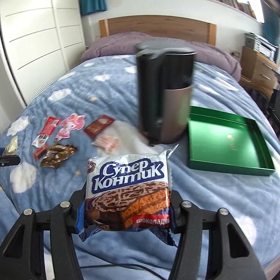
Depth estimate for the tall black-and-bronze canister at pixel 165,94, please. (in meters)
~0.241 meters

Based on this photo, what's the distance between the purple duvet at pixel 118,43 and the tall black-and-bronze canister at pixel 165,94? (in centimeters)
~125.4 centimeters

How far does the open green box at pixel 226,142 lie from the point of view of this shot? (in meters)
~0.336 meters

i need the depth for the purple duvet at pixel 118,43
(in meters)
~1.079 meters

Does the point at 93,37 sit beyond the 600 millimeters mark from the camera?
yes

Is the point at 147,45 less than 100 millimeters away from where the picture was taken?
no

